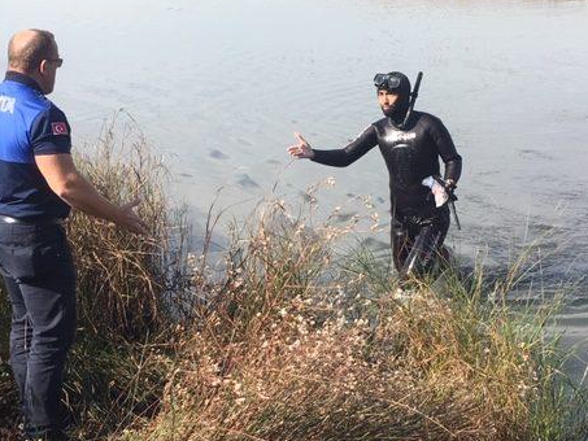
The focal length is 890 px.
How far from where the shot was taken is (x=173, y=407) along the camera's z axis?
10.7 feet

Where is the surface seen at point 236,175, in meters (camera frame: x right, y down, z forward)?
(-0.64, -0.50, 9.95)

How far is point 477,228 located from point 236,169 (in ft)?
10.1

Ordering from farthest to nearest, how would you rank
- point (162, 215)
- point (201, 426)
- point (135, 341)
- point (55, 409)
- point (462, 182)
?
point (462, 182) > point (162, 215) > point (135, 341) > point (55, 409) > point (201, 426)

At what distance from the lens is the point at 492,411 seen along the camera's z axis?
11.6 feet

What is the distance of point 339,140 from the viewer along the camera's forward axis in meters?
11.3

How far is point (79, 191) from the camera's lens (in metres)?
3.55

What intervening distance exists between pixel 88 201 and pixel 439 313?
5.68ft

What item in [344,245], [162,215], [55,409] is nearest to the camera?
[55,409]

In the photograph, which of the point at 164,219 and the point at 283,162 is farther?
the point at 283,162

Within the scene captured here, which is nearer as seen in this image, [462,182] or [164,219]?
[164,219]

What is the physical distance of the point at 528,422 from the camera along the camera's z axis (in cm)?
360

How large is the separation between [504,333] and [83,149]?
18.4ft

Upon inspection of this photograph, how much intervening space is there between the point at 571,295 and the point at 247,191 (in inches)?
151

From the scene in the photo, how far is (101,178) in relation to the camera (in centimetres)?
614

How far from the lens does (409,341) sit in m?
4.24

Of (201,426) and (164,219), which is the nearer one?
(201,426)

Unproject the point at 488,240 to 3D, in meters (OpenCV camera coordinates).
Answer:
(1.78, 0.18, 8.05)

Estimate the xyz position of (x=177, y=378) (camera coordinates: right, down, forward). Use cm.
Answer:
(-53, 72, 403)

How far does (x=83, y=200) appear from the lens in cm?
356

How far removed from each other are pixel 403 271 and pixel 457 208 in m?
3.40

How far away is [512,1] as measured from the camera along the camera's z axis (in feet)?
75.7

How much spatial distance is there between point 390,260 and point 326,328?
10.0 feet
